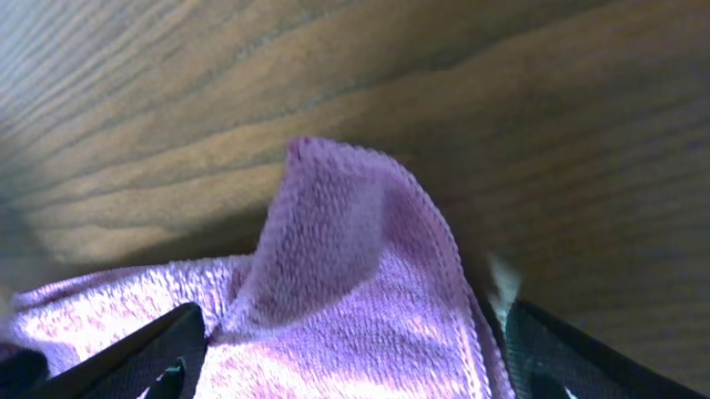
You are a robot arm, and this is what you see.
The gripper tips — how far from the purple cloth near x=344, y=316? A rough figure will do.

roughly 0.02 m

